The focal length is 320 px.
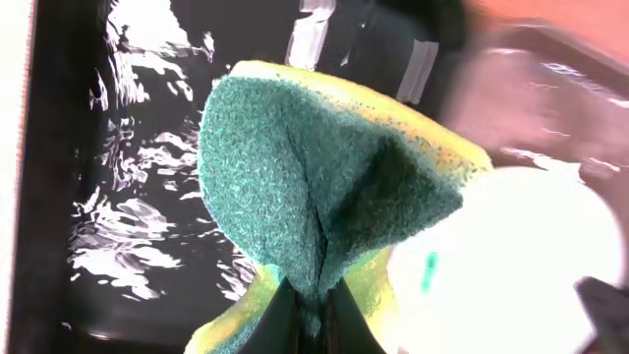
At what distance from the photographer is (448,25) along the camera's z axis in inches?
7.04

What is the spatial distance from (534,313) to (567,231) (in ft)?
0.233

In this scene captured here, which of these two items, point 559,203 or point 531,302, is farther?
point 531,302

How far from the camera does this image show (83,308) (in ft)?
0.664

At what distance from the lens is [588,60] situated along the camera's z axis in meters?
0.190

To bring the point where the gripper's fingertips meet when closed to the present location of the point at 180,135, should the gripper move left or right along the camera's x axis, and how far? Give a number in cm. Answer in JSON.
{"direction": "left", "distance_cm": 7.5}

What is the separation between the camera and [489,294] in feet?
0.784

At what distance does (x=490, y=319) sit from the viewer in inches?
9.68

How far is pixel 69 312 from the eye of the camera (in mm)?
202

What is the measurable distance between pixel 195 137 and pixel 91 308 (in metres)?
0.133

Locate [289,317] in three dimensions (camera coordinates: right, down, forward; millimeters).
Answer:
(-5, 30, 69)

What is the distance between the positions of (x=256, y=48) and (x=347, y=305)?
14.5 cm

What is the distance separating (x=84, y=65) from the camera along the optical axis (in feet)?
0.532

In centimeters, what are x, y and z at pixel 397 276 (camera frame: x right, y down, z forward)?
(5.8, 7.0, 22.4)

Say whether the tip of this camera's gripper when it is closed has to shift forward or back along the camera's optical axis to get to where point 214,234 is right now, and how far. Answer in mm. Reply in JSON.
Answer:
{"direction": "forward", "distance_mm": 104}

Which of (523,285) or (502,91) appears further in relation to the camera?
(523,285)

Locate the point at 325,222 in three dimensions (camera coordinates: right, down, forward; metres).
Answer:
(0.003, 0.012, 0.088)

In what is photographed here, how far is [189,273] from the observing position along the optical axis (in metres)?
0.205

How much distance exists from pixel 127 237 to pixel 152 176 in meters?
0.043

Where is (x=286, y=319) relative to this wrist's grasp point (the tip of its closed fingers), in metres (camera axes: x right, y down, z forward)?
(-0.005, -0.004, -0.028)

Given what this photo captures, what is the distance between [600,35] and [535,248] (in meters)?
0.144

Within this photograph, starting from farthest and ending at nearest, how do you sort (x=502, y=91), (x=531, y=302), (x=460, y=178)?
(x=531, y=302) → (x=502, y=91) → (x=460, y=178)

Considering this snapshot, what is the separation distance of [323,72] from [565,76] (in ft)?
0.501

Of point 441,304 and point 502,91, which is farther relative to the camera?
point 441,304

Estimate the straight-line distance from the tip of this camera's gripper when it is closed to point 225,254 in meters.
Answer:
0.123

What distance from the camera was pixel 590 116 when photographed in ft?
0.680

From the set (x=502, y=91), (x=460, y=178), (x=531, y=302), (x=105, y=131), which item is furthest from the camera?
(x=531, y=302)
